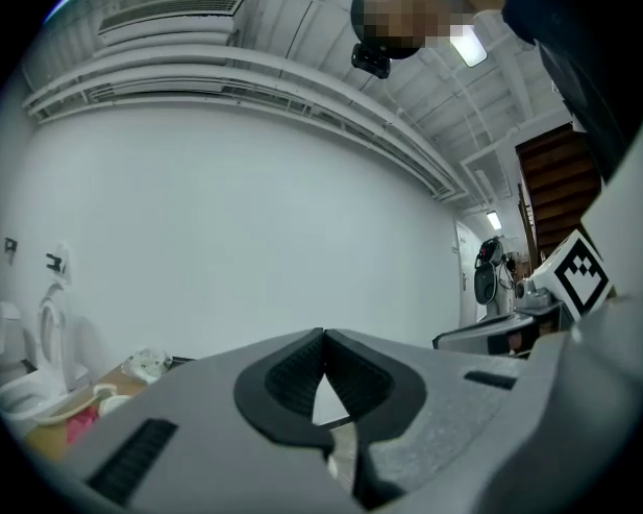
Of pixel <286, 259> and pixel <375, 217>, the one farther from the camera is pixel <375, 217>.
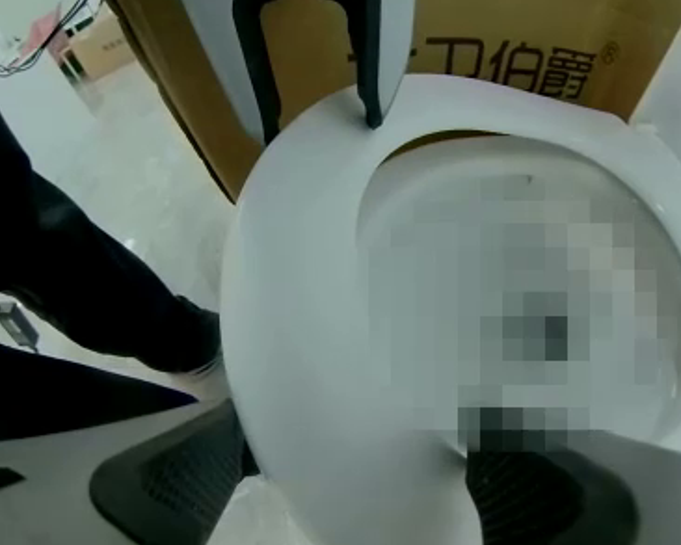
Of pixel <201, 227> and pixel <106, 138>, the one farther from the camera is pixel <106, 138>.
